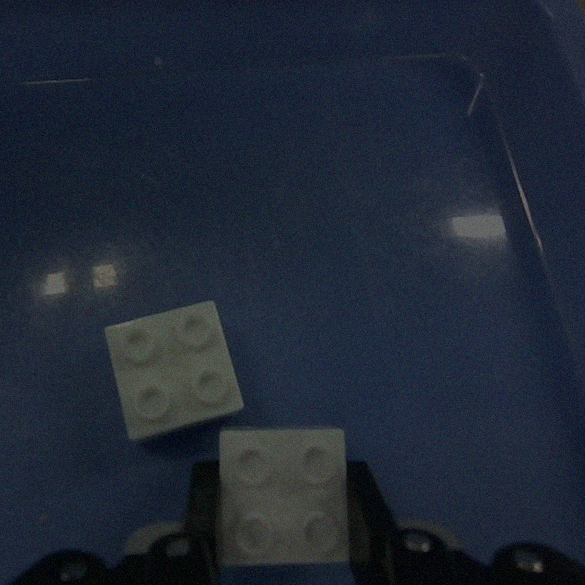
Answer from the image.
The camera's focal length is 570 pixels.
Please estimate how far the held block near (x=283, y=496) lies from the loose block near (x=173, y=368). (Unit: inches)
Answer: 1.7
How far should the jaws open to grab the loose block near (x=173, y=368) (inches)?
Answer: 1.2
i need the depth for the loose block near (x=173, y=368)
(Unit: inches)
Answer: 6.2
